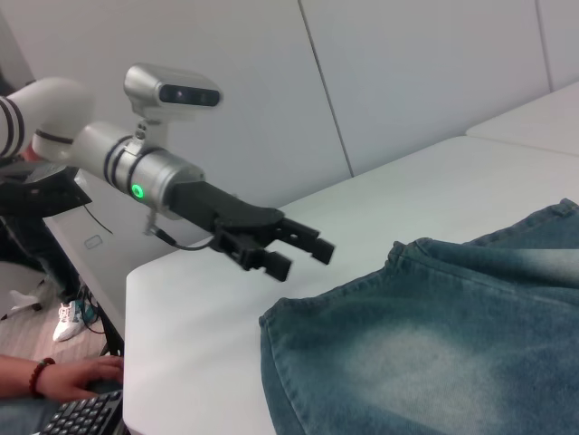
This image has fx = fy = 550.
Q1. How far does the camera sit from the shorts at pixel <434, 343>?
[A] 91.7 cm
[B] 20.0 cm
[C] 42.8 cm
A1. [C]

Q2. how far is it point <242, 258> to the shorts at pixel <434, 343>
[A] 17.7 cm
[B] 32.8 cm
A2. [A]

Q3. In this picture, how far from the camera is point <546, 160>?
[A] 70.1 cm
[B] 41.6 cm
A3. [A]

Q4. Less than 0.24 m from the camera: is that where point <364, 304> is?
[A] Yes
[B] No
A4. [B]

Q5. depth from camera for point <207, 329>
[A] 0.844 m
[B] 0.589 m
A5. [B]

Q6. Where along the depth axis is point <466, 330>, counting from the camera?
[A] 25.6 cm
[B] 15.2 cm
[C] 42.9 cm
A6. [C]

